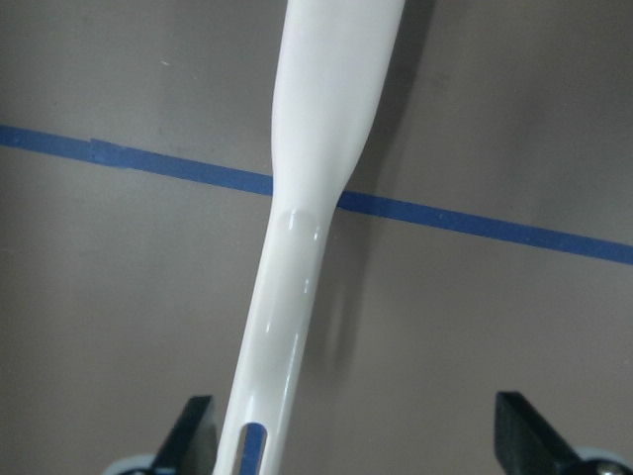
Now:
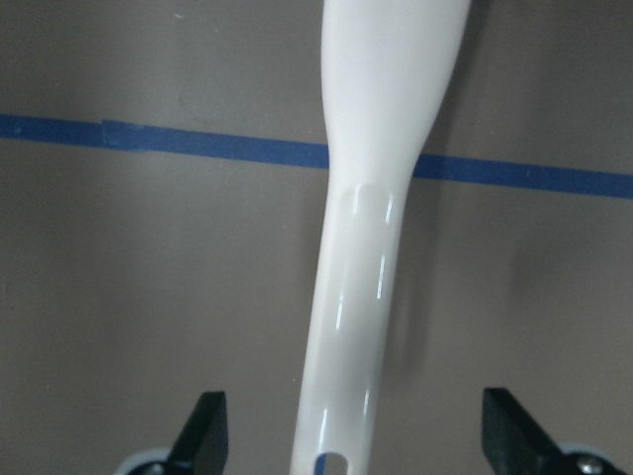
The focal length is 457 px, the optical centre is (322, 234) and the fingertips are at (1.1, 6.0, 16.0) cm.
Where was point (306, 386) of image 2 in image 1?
[239, 370]
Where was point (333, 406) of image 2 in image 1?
[260, 385]
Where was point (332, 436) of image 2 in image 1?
[257, 410]
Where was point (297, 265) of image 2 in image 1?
[245, 276]
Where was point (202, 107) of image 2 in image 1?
[177, 137]
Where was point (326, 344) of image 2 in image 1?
[258, 336]
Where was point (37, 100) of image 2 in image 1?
[36, 116]
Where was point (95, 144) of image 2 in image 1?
[82, 159]
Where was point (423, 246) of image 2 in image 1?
[354, 269]
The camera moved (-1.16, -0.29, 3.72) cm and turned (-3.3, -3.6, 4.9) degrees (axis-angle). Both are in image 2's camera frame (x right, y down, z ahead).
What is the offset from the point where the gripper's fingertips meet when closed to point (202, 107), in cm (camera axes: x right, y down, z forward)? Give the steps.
Match in image 1: (177, 137)
Lens distortion: small
Corrected for the turn = (177, 137) rotated by (3.3, 3.6, -4.9) degrees = (198, 123)
Parallax in y = 123 − 107 = 16 px
Pixels from centre = 123 − 234 = -111 px
Depth = (focal length × move down − pixels from centre × move ahead) ÷ parallax = (457 × (-0.29) − (-111) × 3.72) ÷ 16 = (-132.53 − (-412.92)) ÷ 16 = 280.39 ÷ 16 = 17.5 cm
Right of the camera = (x − centre x) × depth ÷ focal length = (202 − 322) × 17.5 ÷ 457 = -4.6 cm
Down from the camera = (y − centre y) × depth ÷ focal length = (107 − 234) × 17.5 ÷ 457 = -4.9 cm
Offset = (right, down, depth) − fingertips = (-4.6, -4.9, 17.5) − (1.1, 6.0, 16.0) = (-5.7, -10.9, 1.5) cm
Is that point where the fingertips would close? no
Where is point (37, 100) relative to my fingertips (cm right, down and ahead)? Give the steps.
Match in image 1: (36, 116)
Lens distortion: small
Corrected for the turn = (36, 116) rotated by (3.3, 3.6, -4.9) degrees = (61, 116)
Parallax in x = 61 − 37 = 24 px
Pixels from centre = 61 − 322 = -261 px
Depth = (focal length × move right − pixels from centre × move ahead) ÷ parallax = (457 × (-1.16) − (-261) × 3.72) ÷ 24 = (-530.12 − (-970.92)) ÷ 24 = 440.8 ÷ 24 = 18.4 cm
Right of the camera = (x − centre x) × depth ÷ focal length = (37 − 322) × 18.4 ÷ 457 = -11.5 cm
Down from the camera = (y − centre y) × depth ÷ focal length = (100 − 234) × 18.4 ÷ 457 = -5.4 cm
Offset = (right, down, depth) − fingertips = (-11.5, -5.4, 18.4) − (1.1, 6.0, 16.0) = (-12.6, -11.4, 2.4) cm
Is that point where the fingertips would close? no
